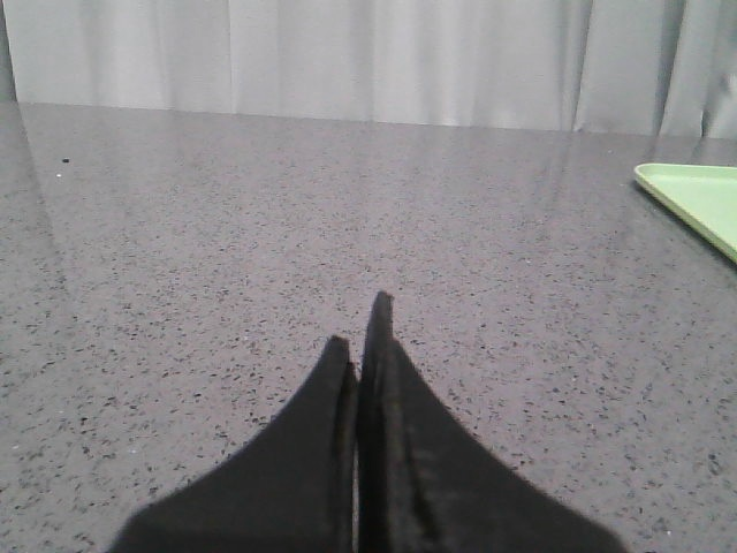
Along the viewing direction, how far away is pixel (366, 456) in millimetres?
99 millimeters
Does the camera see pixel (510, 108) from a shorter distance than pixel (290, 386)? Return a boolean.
false
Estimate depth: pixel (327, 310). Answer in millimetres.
298 millimeters
